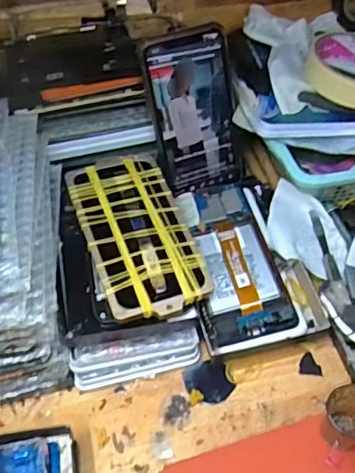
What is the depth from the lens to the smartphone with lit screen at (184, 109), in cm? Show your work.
Opposite edges: (179, 30), (205, 188)
Real span across the line of sight ≈ 14.4 cm
Apparent span = sqrt((205 - 179)^2 + (188 - 30)^2) = 160 px
Focal length ≈ 530 px
Depth = focal length * real span / apparent span = 530 * 14.4 / 160 = 47.7 cm
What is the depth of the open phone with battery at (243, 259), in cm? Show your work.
Opposite edges: (216, 187), (258, 347)
Real span across the line of sight ≈ 14.3 cm
Apparent span = sqrt((258 - 216)^2 + (347 - 187)^2) = 165 px
Depth = focal length * real span / apparent span = 530 * 14.3 / 165 = 45.9 cm
